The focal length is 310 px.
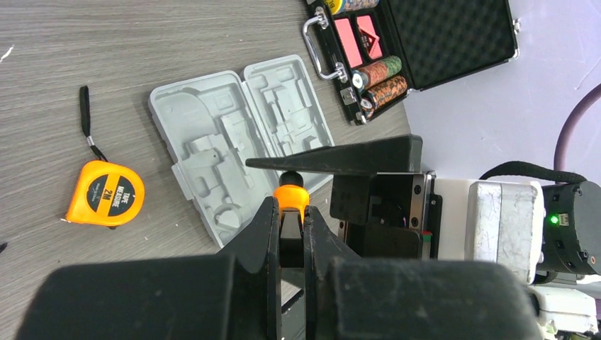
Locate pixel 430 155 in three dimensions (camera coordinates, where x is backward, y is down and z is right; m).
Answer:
(-0.805, -0.040, 0.343)

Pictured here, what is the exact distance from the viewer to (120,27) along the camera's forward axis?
32.7 cm

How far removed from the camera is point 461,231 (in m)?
0.166

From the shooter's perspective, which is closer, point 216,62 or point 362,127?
point 216,62

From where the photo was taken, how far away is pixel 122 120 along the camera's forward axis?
319 mm

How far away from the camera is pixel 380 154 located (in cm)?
18.9

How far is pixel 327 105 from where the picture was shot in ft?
1.788

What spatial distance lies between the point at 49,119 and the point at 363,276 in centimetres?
34.6

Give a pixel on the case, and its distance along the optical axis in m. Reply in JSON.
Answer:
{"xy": [241, 134], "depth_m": 0.401}

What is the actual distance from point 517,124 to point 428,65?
229 millimetres

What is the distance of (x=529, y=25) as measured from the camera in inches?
22.94

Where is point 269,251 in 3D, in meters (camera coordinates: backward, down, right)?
(-0.085, 0.022, -0.009)

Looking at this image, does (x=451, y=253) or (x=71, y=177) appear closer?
(x=451, y=253)

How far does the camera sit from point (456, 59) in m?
0.637

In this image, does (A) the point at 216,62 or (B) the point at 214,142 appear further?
(A) the point at 216,62

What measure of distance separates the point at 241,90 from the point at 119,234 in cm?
22.3

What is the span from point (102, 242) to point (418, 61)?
66.3 centimetres

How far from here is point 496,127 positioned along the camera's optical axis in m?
0.682
